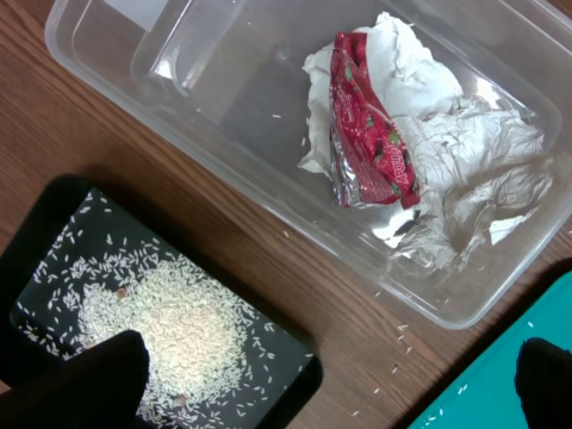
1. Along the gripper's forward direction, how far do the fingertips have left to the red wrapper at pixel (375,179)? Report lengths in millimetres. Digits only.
192
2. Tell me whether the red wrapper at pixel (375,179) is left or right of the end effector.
right
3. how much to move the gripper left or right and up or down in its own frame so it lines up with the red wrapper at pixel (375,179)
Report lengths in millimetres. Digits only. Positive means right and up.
[31, -28]
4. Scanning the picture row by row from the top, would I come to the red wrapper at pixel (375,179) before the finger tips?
yes
